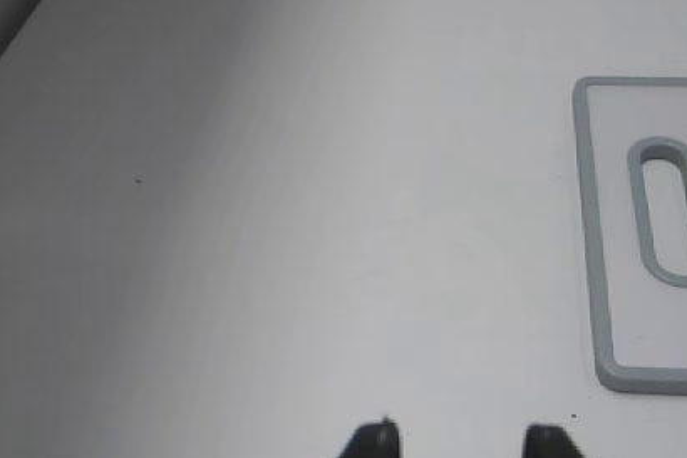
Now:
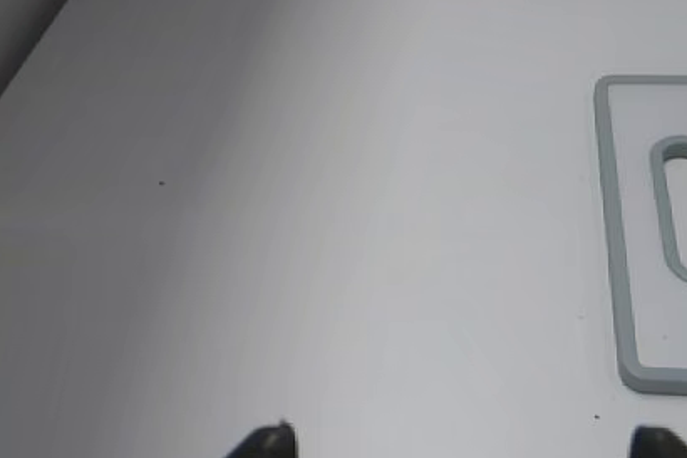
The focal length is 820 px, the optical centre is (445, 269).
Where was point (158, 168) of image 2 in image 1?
[134, 166]
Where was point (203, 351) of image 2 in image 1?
[179, 350]
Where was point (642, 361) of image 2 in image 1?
[618, 361]
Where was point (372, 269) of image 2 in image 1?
[351, 268]
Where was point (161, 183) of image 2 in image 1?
[138, 181]
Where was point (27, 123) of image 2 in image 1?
[1, 119]
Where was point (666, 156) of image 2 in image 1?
[643, 158]
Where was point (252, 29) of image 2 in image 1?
[231, 26]
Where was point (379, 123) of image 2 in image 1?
[358, 122]
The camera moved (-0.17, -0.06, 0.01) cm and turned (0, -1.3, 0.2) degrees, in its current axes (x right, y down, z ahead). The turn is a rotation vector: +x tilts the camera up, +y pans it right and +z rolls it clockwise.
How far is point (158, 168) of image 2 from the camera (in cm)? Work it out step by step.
Same point in image 1: (134, 166)
Lens distortion: small
Without the rotation = (134, 166) rotated by (0, 1.3, -0.2) degrees = (155, 168)
Disparity in x = 155 - 158 = -3 px, too small to triangulate
Depth by eye ≈ 49.2 cm
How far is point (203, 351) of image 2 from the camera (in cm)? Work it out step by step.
Same point in image 1: (179, 350)
Lens distortion: small
Without the rotation = (179, 350) rotated by (0, 1.3, -0.2) degrees = (200, 350)
Disparity in x = 200 - 203 = -3 px, too small to triangulate
Depth by eye ≈ 40.7 cm
